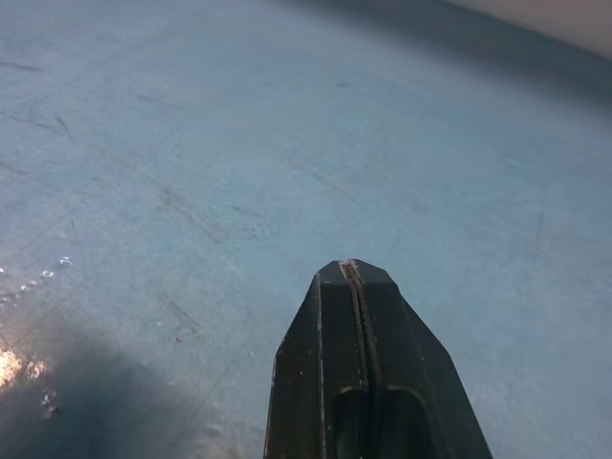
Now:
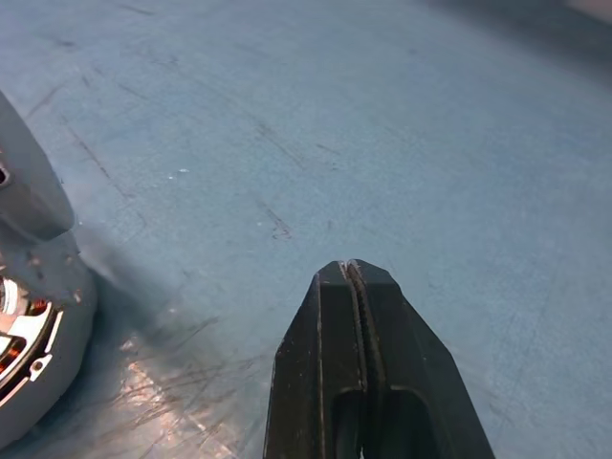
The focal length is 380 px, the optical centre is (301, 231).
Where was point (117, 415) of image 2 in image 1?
out of view
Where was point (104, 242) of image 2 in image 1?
out of view
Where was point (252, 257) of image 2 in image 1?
[148, 373]
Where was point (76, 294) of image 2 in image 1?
out of view
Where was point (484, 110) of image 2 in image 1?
[421, 143]
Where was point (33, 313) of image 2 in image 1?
out of view
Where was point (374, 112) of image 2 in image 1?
[299, 159]
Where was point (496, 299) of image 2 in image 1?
hidden
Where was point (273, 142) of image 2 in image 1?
[179, 210]
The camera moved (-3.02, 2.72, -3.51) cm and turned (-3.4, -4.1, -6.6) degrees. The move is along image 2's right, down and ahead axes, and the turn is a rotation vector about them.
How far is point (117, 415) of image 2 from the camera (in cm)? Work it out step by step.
Match in image 1: out of view, so can't triangulate
Depth ≈ 14.5 cm
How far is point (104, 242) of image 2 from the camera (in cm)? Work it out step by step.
Match in image 1: out of view, so can't triangulate
Depth ≈ 18.5 cm
